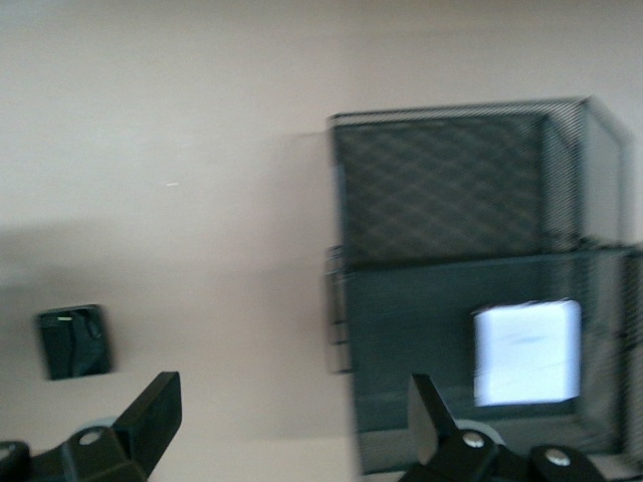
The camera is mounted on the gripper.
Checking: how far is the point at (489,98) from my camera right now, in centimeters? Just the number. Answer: 43.0
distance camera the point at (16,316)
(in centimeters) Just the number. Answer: 45.8
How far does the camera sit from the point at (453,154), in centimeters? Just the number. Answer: 43.6
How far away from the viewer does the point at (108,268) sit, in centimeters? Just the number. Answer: 45.0
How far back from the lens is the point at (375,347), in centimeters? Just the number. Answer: 45.8
